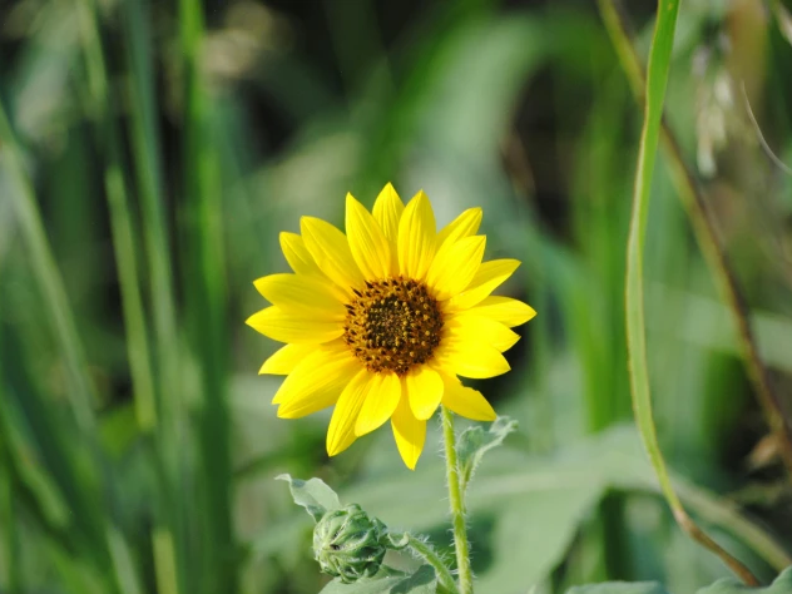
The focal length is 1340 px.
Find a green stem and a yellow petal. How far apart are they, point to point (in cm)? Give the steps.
Green stem: at (456, 509), depth ≈ 34.7 cm
Yellow petal: at (295, 326), depth ≈ 36.8 cm
Difference across the image ≈ 6.4 cm
Depth difference = 36.8 − 34.7 = 2.1 cm
Distance = √(difference across the image² + depth difference²) = √(6.4² + 2.1²) = 6.7 cm
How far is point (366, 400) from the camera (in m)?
0.359
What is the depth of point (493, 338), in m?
0.342
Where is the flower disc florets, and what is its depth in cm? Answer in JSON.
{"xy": [392, 325], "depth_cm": 36.9}
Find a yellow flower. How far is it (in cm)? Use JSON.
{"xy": [387, 320], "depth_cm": 36.7}
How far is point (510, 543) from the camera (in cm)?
48.9
